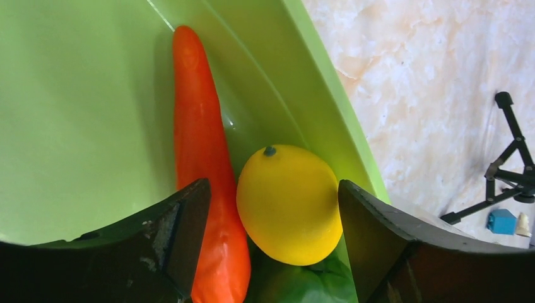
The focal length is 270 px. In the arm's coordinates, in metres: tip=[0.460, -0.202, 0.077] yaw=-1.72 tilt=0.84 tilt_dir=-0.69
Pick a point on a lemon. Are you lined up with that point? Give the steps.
Lemon: at (286, 196)
Spot straight below the gripper: (271, 186)
Gap right in the image ~ 0.003 m
Gap up in the image ~ -0.004 m
Image right, in the arm's axes = (cos(yaw), sin(yaw)) = (cos(-1.72), sin(-1.72)) = (-0.149, -0.989)
Image up, in the arm's axes = (-sin(yaw), cos(yaw)) = (0.989, -0.149)
Move = gap right * image right + gap up * image up = 0.003 * (-0.149, -0.989) + (-0.004) * (0.989, -0.149) = (-0.004, -0.002) m
New position = tip + move = (0.460, -0.202) + (-0.004, -0.002) = (0.456, -0.204) m
Length of the move = sqrt((-0.004)**2 + (-0.002)**2) = 0.004 m
Lined up (within 0.02 m)? 0.004 < 0.02, so yes
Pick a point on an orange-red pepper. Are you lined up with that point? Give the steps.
Orange-red pepper: at (201, 148)
Spot straight below the gripper: (271, 186)
Gap right in the image ~ -0.032 m
Gap up in the image ~ 0.020 m
Image right, in the arm's axes = (cos(yaw), sin(yaw)) = (cos(-1.72), sin(-1.72)) = (-0.149, -0.989)
Image up, in the arm's axes = (-sin(yaw), cos(yaw)) = (0.989, -0.149)
Move = gap right * image right + gap up * image up = -0.032 * (-0.149, -0.989) + 0.020 * (0.989, -0.149) = (0.025, 0.029) m
New position = tip + move = (0.460, -0.202) + (0.025, 0.029) = (0.485, -0.173) m
Length of the move = sqrt(0.025**2 + 0.029**2) = 0.038 m
Lined up (within 0.02 m)? 0.038 >= 0.02, so no
